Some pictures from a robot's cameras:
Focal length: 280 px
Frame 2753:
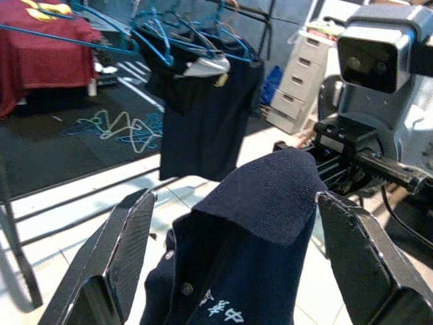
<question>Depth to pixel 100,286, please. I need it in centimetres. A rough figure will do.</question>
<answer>7 centimetres.</answer>
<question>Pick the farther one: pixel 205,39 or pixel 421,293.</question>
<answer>Pixel 205,39.</answer>
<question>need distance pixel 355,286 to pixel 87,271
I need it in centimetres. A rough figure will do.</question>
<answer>7 centimetres.</answer>
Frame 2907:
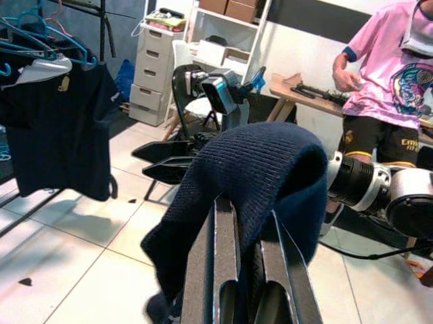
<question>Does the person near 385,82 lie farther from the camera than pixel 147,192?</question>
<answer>No.</answer>
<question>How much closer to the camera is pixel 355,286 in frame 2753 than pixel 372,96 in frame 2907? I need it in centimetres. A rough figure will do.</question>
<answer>101 centimetres.</answer>
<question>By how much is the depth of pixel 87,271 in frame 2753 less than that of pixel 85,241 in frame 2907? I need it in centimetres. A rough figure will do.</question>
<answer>100 centimetres.</answer>
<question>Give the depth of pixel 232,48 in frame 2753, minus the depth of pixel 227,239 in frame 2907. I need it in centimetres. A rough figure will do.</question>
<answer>86 centimetres.</answer>
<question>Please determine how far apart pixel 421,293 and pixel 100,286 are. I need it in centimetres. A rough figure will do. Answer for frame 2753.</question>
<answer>8 centimetres.</answer>
